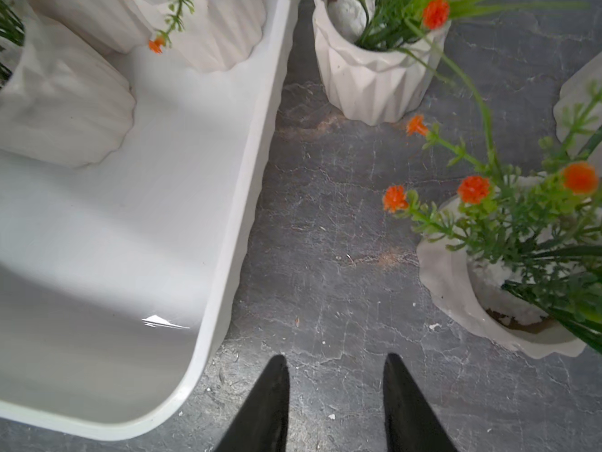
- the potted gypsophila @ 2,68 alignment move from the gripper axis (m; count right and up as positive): -0.205, 0.076
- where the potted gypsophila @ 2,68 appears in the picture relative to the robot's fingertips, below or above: above
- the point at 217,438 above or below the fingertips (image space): below
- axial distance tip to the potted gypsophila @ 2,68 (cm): 13.5
